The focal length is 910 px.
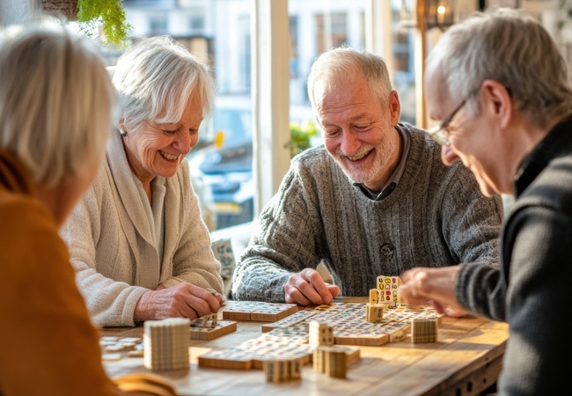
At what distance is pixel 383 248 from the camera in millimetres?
3361

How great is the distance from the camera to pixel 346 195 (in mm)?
3445

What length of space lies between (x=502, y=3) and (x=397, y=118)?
6144mm

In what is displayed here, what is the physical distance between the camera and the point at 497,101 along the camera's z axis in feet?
6.77

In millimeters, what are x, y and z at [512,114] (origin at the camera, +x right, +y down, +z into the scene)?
(514, -189, 2055)

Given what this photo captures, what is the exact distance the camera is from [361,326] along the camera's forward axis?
8.50ft

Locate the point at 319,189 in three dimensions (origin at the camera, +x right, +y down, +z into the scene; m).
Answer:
(0.13, -0.03, 3.46)

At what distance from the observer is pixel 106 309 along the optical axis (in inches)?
107

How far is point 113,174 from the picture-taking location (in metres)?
3.07

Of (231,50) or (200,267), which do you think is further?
(231,50)

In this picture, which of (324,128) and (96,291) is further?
(324,128)

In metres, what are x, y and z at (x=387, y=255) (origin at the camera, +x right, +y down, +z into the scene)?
(0.38, 0.21, 3.36)

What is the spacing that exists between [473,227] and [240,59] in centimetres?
263

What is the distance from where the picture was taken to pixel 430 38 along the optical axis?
299 inches

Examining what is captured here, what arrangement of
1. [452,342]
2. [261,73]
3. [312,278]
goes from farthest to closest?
[261,73]
[312,278]
[452,342]

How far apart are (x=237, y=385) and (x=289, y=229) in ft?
4.56

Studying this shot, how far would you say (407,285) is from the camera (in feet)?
7.68

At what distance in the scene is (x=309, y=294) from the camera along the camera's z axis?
296 cm

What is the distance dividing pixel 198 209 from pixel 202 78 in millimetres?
529

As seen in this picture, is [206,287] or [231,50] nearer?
[206,287]

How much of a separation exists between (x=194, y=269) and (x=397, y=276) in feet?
2.35

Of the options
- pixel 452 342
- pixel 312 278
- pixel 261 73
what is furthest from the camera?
pixel 261 73

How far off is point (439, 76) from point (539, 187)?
43 centimetres
